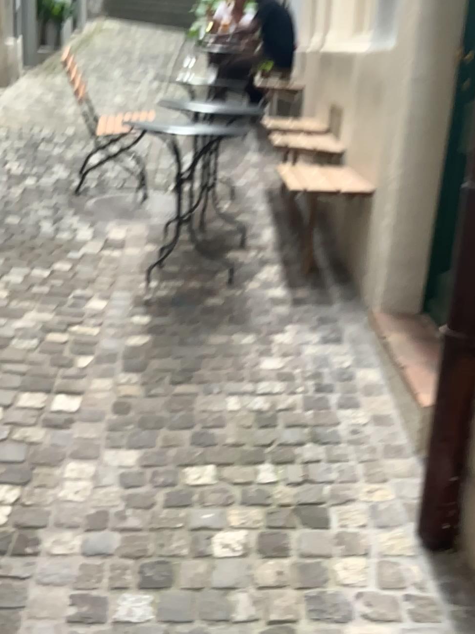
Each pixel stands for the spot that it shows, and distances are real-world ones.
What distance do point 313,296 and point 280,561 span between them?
1.83 metres

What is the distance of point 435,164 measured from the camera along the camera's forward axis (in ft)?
10.7

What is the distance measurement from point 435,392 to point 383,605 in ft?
1.85

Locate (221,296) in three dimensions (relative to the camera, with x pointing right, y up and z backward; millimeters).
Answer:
(-74, 95, -3750)

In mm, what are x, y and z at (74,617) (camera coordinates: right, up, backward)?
(-395, -728, -1914)

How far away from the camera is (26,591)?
1.98 meters

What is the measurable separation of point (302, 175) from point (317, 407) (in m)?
1.42

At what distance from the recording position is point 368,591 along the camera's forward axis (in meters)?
2.01

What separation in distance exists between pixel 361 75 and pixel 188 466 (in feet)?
9.08

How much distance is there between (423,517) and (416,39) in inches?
76.4

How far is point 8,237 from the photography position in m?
4.31

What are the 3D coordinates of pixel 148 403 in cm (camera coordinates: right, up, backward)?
(-32, -31, -284)

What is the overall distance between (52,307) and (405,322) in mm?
1550

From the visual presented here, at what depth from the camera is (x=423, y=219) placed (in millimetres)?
3303

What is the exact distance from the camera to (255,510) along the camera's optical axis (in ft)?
7.54

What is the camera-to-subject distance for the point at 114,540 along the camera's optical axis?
217 cm

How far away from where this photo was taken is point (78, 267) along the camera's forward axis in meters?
4.03

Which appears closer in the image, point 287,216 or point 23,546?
point 23,546

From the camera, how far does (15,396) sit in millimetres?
2818
